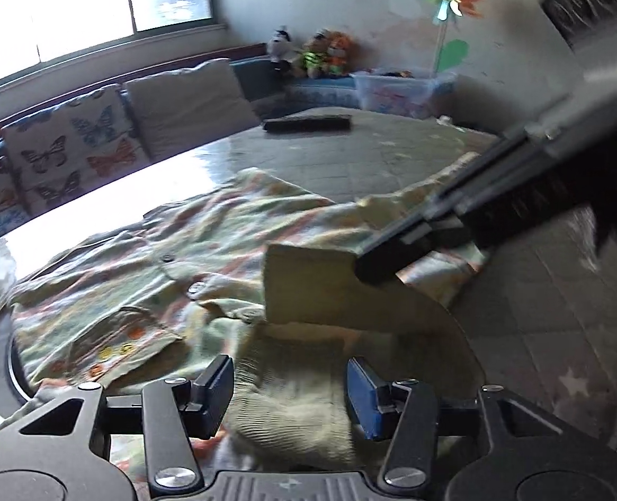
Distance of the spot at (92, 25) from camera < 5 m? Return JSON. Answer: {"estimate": true}
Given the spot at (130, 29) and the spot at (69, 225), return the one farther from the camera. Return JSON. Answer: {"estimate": "spot at (130, 29)"}
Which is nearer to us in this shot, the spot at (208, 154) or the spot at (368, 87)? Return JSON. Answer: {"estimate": "spot at (208, 154)"}
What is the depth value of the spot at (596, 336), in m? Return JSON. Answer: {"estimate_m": 0.22}
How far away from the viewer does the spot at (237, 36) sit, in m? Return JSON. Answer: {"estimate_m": 2.63}
